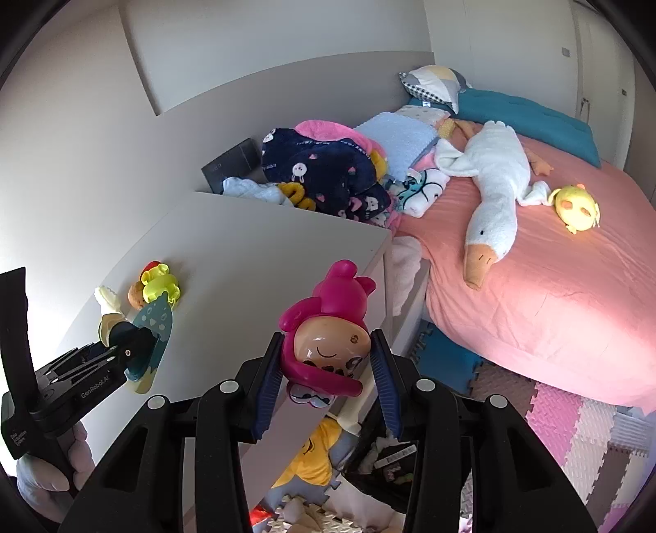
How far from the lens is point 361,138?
1.764ft

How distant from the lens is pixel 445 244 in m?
0.62

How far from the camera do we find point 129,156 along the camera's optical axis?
1.182 ft

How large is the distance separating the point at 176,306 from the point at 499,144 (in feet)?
3.38

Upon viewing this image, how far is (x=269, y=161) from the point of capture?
584 millimetres

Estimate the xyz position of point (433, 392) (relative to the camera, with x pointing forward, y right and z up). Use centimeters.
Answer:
(7.0, 3.4, -3.8)

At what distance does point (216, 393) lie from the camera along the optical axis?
7.1 cm

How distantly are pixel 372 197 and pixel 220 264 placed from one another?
373mm

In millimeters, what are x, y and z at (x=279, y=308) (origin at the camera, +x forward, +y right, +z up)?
(255, -49, -33)

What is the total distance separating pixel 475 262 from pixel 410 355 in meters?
0.51

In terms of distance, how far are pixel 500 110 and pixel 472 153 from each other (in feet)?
2.83

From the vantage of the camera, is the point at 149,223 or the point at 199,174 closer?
the point at 149,223

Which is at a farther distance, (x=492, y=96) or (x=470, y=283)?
(x=492, y=96)

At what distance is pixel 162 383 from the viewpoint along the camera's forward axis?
0.22 meters

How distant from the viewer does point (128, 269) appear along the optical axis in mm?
384

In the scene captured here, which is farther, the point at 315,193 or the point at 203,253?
the point at 315,193

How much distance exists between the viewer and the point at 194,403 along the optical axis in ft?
0.23
